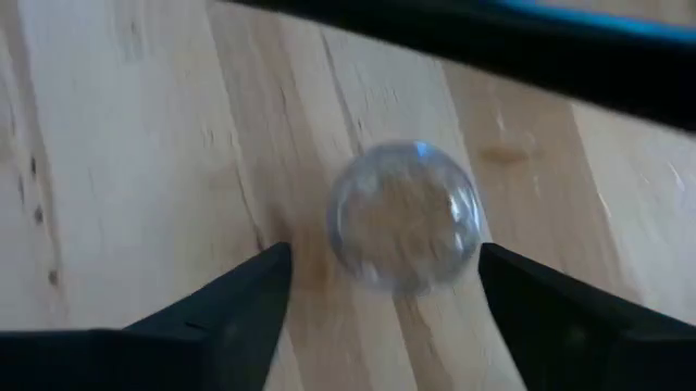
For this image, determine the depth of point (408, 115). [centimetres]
14.1 cm.

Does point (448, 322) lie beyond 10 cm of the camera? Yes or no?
Yes.

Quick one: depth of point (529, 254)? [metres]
0.137 m.

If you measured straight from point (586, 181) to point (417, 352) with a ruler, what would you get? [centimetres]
9.4 cm.

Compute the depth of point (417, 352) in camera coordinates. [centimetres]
13.7 cm.

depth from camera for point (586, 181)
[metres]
0.137 m.

